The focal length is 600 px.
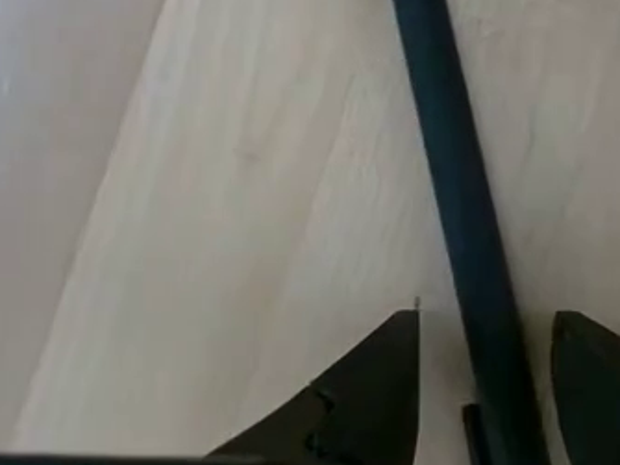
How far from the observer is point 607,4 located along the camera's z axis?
0.10m

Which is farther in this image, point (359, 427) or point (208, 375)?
point (208, 375)

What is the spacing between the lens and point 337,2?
0.12 m

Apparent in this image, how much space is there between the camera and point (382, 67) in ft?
0.39

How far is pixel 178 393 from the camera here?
4.99 inches

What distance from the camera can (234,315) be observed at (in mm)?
124

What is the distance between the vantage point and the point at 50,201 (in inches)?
5.55

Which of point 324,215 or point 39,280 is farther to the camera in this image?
point 39,280

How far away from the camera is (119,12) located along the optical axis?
0.14m

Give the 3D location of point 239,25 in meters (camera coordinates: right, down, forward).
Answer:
(-0.014, -0.043, 0.130)

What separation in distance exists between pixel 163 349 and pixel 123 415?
0.02 m

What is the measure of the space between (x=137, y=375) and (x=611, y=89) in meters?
0.11

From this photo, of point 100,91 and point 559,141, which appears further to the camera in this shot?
point 100,91

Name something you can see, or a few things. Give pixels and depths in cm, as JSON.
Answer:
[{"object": "black pen", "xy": [454, 213], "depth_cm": 10.7}]

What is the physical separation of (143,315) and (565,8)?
0.10 metres

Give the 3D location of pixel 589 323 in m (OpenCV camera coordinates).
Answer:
(0.045, 0.015, 0.090)

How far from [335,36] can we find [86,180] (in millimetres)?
62

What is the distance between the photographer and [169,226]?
0.429 feet
